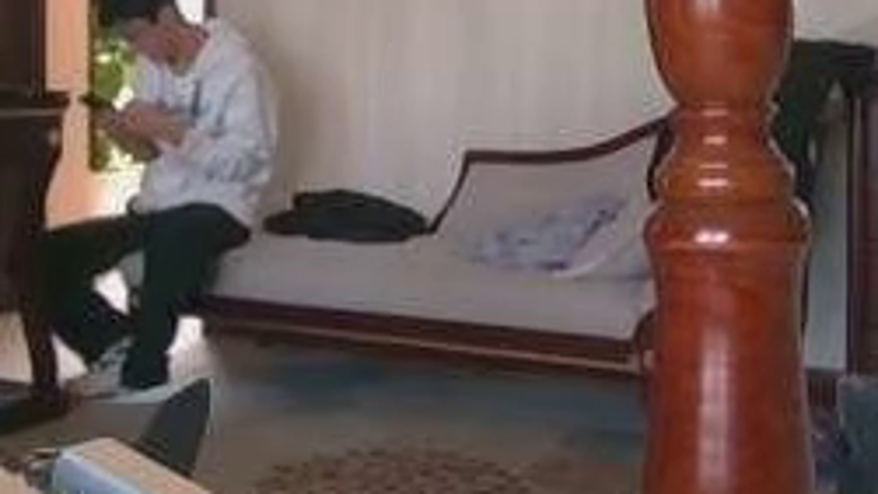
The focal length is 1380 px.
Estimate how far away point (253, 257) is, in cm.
371.8
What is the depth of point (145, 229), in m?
3.635
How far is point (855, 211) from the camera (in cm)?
323.0
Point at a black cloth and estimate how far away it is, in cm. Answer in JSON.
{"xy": [180, 243], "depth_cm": 362.8}
